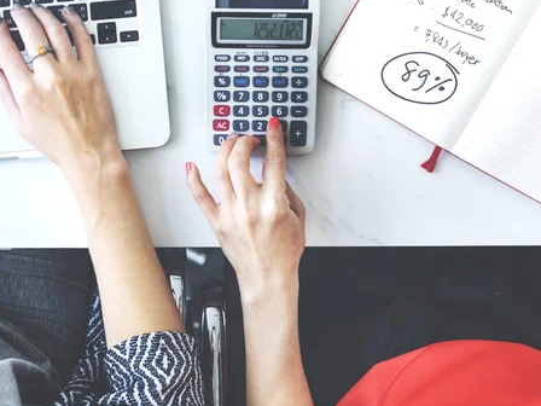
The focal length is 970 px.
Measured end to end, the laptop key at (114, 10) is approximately 1.5 inches.
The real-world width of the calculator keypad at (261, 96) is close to 3.2 inches.
